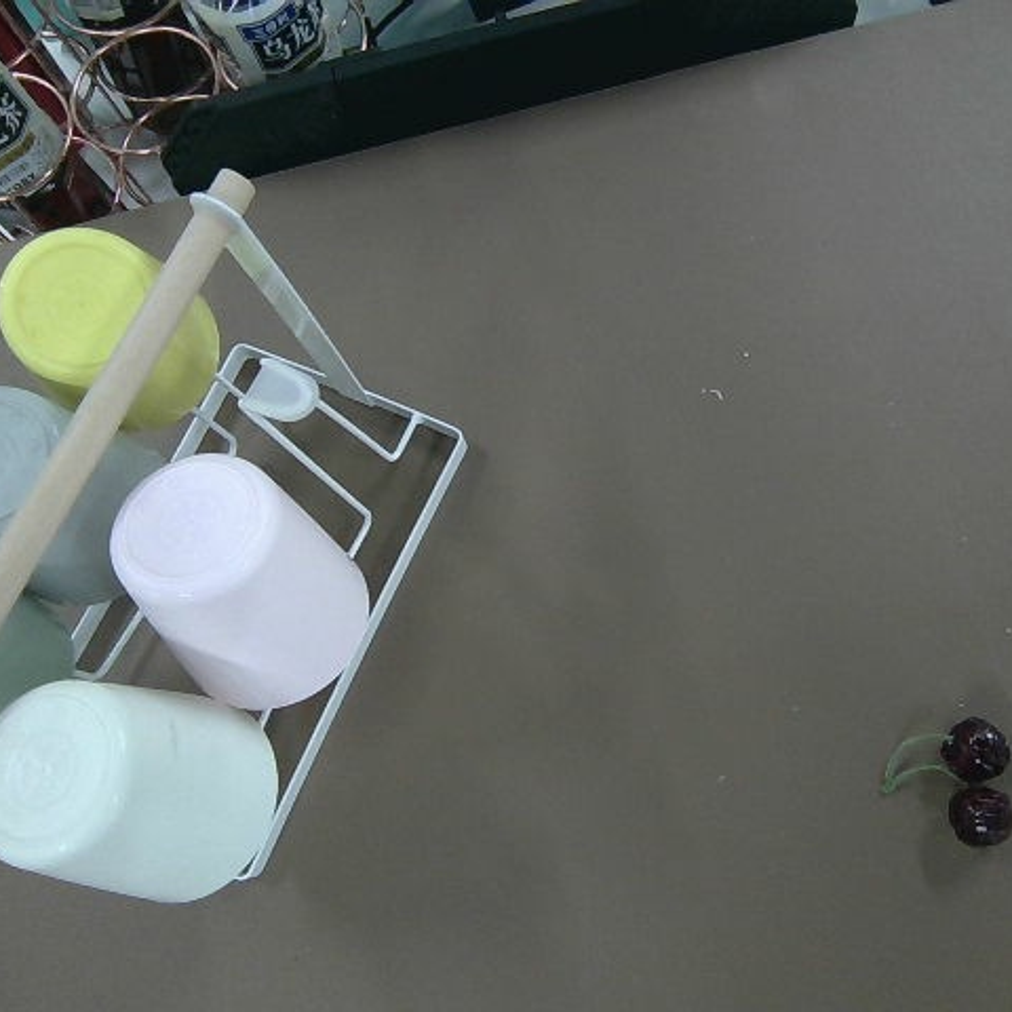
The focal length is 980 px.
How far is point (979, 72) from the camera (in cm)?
53.5
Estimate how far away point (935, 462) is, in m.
0.47
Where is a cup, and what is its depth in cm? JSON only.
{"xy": [249, 591], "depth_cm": 31.7}
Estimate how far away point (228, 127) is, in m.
0.51
